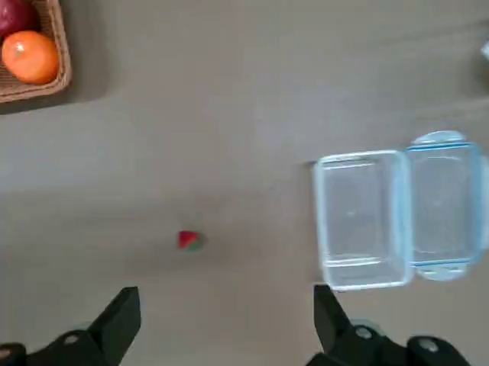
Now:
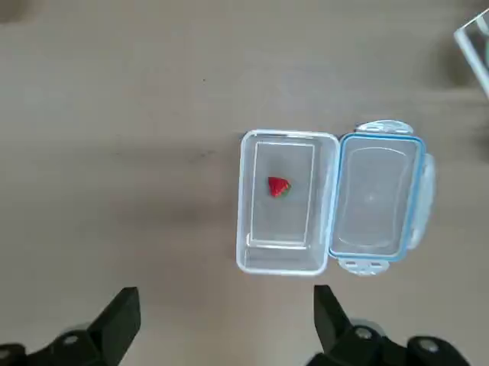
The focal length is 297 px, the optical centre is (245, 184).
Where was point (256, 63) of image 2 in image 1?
[315, 98]
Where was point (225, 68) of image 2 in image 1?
[288, 105]
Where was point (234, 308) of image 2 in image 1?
hidden
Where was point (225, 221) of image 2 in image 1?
[303, 246]
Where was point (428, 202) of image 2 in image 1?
out of view
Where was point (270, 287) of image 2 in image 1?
[354, 307]
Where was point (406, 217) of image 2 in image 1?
[475, 218]
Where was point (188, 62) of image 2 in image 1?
[254, 104]
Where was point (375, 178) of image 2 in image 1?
[438, 185]
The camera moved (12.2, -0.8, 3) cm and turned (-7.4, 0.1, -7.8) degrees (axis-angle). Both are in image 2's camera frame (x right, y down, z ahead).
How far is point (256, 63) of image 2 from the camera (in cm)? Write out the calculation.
Match in image 1: (315, 98)
Lens distortion: small
With the camera's turn undone = (315, 98) rotated by (7.4, -0.1, 7.8) degrees = (332, 66)
Parallax in x = 332 - 256 = 76 px
Pixels from centre = 332 - 245 = 87 px
Depth = (focal length · move right - pixels from centre · move ahead) / parallax = (297 · 12.2 - 87 · 3) / 76 = (3623.4 - 261) / 76 = 3362.4 / 76 = 44.2 cm
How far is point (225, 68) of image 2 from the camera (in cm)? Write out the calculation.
Match in image 1: (288, 105)
Lens distortion: small
With the camera's turn undone = (288, 105) rotated by (7.4, -0.1, 7.8) degrees = (303, 69)
Parallax in x = 303 - 225 = 78 px
Pixels from centre = 303 - 245 = 58 px
Depth = (focal length · move right - pixels from centre · move ahead) / parallax = (297 · 12.2 - 58 · 3) / 78 = (3623.4 - 174) / 78 = 3449.4 / 78 = 44.2 cm
